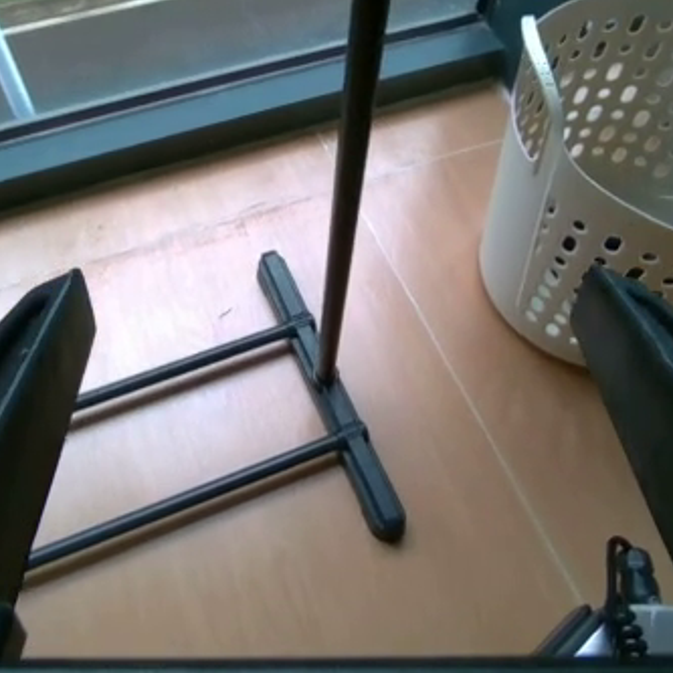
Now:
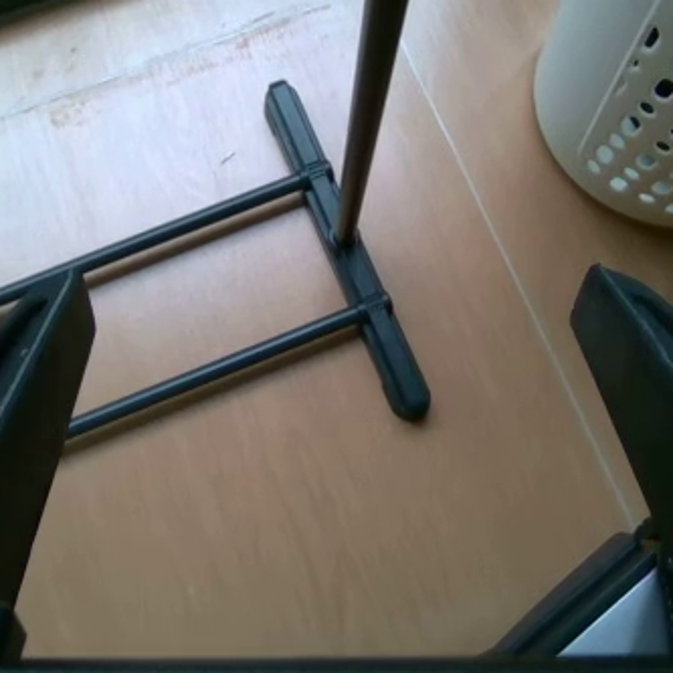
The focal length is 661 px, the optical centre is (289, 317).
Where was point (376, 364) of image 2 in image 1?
[355, 487]
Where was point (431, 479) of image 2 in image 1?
[410, 597]
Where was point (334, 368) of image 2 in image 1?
[316, 493]
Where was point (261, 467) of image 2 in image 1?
[249, 585]
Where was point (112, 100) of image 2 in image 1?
[129, 266]
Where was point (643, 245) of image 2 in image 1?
[582, 385]
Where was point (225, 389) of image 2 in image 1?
[217, 510]
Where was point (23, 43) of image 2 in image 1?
[59, 221]
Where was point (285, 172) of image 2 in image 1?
[274, 323]
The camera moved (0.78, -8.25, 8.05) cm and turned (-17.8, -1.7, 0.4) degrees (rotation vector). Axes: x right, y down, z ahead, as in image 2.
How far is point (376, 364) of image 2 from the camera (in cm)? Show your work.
Same point in image 1: (355, 487)
Lens distortion: small
Corrected for the turn = (355, 487) rotated by (17.8, 1.7, -0.4) degrees = (373, 278)
Shift in y = 278 - 364 = -86 px
Pixels from centre = 278 - 317 = -39 px
Depth = (focal length × move down - pixels from centre × move ahead) / shift = (661 × (-8.25) - (-39) × 8.05) / (-86) = (-5453.25 - (-313.95)) / (-86) = -5139.3 / (-86) = 59.8 cm
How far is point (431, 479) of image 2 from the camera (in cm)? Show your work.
Same point in image 1: (410, 597)
Lens distortion: small
Corrected for the turn = (410, 597) rotated by (17.8, 1.7, -0.4) degrees = (422, 377)
Shift in y = 377 - 479 = -102 px
Pixels from centre = 377 - 317 = 60 px
Depth = (focal length × move down - pixels from centre × move ahead) / shift = (661 × (-8.25) - 60 × 8.05) / (-102) = (-5453.25 - 483) / (-102) = -5936.25 / (-102) = 58.2 cm
